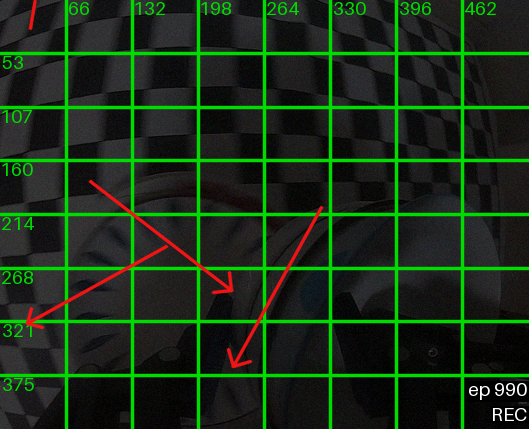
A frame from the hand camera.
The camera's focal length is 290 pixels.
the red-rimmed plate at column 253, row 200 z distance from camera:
226mm
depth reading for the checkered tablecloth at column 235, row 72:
224mm
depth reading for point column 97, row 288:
191mm
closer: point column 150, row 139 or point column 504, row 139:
Point column 150, row 139
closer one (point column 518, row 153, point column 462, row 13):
Point column 462, row 13
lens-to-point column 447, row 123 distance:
301mm
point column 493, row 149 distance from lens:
341mm
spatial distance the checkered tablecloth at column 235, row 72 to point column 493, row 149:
407mm
